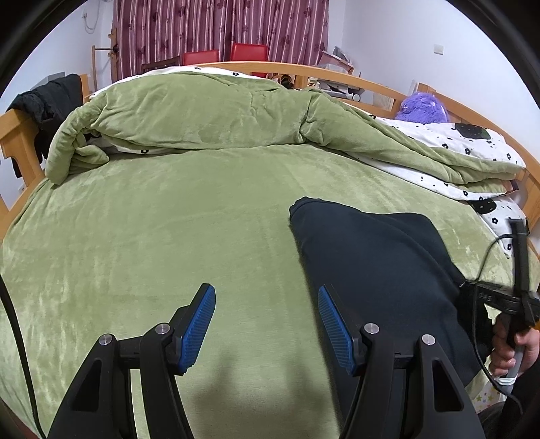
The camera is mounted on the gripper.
camera to the spot at (410,224) distance pls

I'd say 11.7 in.

Checking: how far is the green bed at pixel (169,236) from the spot at (192,309)?

roughly 10.1 in

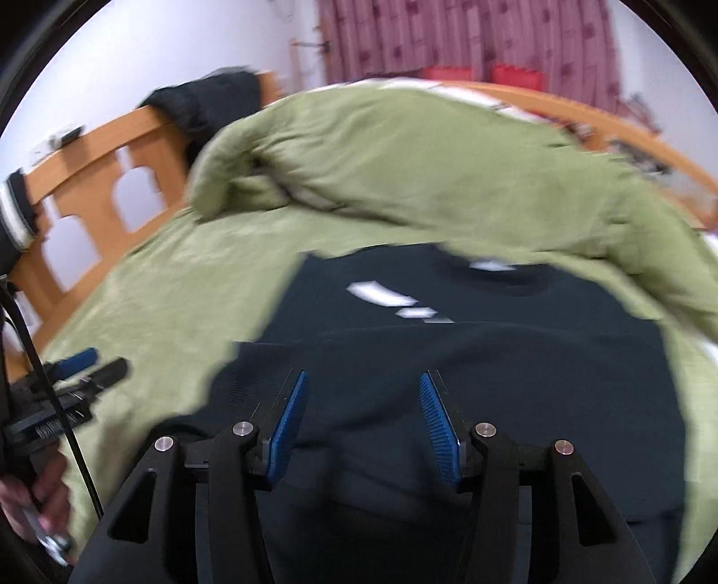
camera to the spot at (327,208) distance pls

I'd say 20.1 in.

Checking: how far is the sweatshirt at pixel (494,360) from the spot at (310,287)?

roughly 8.2 in

